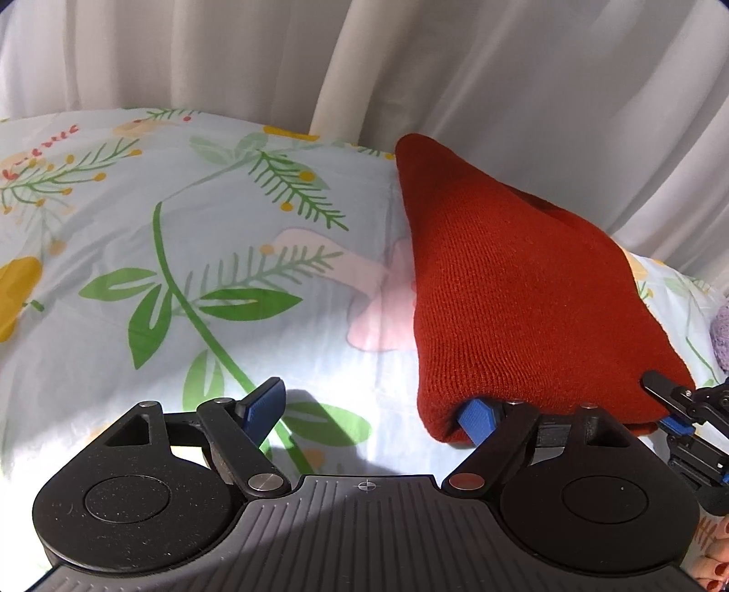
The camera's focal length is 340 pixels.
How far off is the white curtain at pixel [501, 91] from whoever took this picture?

30.1 cm.

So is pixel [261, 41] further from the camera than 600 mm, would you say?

No.

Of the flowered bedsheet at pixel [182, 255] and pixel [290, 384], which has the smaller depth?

Pixel [290, 384].

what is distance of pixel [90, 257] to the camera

17.1 cm.

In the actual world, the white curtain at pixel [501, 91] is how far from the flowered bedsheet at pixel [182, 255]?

35.2 cm.

